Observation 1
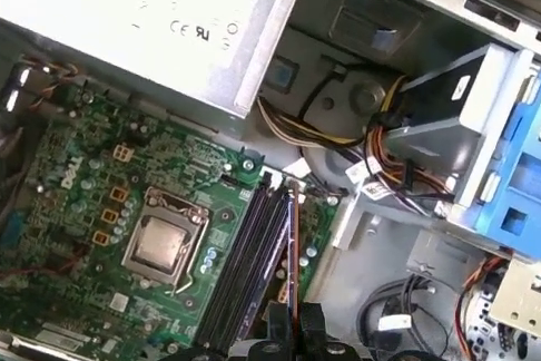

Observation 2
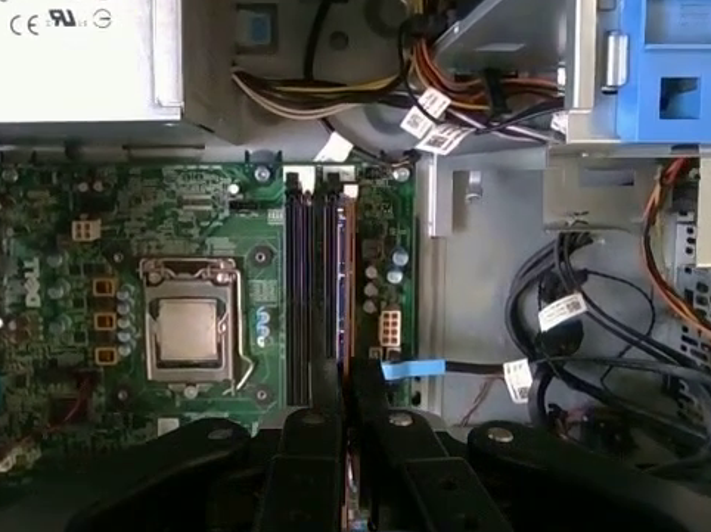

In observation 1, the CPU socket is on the left.
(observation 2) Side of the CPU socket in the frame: left.
